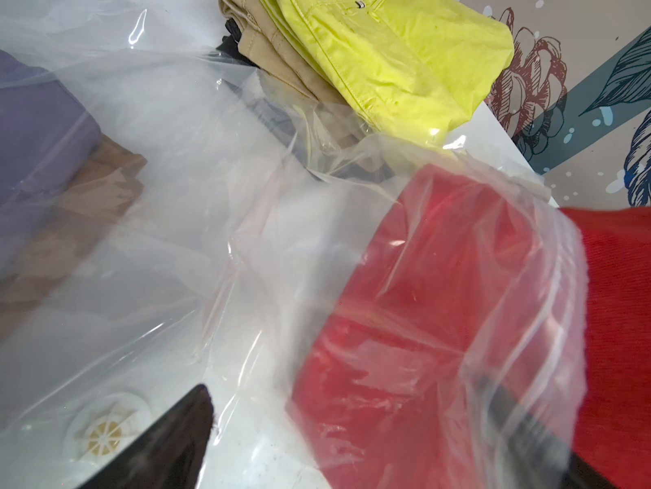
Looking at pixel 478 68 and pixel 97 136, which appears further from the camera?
pixel 478 68

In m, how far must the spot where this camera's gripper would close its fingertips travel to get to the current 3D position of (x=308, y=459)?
0.199

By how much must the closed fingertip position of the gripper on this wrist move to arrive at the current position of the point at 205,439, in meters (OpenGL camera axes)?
(-0.046, -0.011, 0.002)

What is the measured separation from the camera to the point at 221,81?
34.3cm

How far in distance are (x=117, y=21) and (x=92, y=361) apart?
0.351m

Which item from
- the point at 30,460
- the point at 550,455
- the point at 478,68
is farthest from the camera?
the point at 478,68

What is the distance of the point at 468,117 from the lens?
316 mm

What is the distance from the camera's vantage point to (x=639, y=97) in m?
0.345

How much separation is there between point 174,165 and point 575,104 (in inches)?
22.93

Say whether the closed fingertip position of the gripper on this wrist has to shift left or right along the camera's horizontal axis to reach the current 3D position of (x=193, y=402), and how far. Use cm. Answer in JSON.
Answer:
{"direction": "left", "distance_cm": 4.7}

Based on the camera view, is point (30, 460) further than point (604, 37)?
No

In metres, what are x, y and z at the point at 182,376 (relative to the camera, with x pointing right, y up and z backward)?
(-0.121, -0.105, -0.244)

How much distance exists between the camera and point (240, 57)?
322 millimetres

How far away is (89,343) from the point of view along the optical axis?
236 mm

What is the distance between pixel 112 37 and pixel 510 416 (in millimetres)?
469

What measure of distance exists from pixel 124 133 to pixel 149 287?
6.11 inches

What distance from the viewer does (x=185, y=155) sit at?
30.3 centimetres

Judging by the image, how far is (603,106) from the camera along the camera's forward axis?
38.0 cm

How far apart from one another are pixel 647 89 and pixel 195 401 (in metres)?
0.588

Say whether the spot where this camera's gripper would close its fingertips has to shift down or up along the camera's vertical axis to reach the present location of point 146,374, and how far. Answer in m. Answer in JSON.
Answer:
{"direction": "down", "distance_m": 0.052}

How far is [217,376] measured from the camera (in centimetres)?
24.9

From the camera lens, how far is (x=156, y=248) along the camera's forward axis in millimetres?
269

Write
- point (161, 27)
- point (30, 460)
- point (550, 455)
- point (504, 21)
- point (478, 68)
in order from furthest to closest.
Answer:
point (504, 21), point (161, 27), point (478, 68), point (30, 460), point (550, 455)

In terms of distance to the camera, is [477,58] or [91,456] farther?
[477,58]

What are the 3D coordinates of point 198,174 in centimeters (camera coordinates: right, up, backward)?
(-13.4, 7.0, -30.1)

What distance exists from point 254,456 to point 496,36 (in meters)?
0.500

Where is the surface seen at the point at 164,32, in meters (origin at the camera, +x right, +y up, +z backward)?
(-0.196, 0.243, -0.344)
